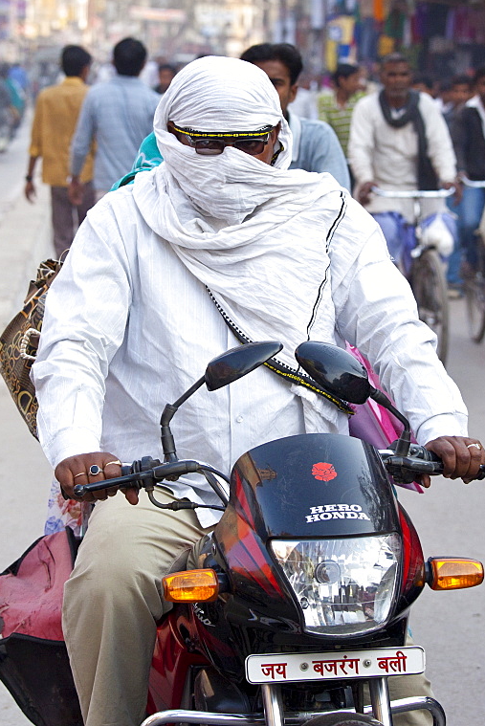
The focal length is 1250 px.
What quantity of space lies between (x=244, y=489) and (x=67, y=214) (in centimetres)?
825

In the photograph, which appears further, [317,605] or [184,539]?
[184,539]

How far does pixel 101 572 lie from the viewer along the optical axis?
82.5 inches

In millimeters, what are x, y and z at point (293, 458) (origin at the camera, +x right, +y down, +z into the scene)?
(77, 146, 1903)

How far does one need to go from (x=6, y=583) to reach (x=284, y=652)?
34.8 inches

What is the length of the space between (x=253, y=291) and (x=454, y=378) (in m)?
5.29

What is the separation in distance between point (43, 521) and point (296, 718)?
129 inches

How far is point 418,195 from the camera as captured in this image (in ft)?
25.8

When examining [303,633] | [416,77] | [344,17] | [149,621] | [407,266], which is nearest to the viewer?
[303,633]

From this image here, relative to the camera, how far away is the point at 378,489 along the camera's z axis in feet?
6.20

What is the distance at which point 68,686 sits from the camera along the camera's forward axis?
7.95ft

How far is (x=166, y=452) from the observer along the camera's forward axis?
2019mm

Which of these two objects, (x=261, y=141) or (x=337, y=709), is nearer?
(x=337, y=709)

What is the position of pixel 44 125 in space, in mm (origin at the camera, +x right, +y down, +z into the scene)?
(-1614, -1933, 10173)

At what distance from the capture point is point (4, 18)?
2807 inches

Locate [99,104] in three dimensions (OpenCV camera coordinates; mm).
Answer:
(-974, -1765, 8533)

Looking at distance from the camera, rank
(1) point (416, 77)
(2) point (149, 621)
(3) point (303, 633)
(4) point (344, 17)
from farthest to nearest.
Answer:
(4) point (344, 17), (1) point (416, 77), (2) point (149, 621), (3) point (303, 633)

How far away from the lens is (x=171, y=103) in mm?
2502

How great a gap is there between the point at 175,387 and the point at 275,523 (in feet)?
1.97

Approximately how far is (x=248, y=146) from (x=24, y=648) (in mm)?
1070

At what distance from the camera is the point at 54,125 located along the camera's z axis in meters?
10.1

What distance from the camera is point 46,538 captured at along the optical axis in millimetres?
2605

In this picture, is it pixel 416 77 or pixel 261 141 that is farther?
pixel 416 77
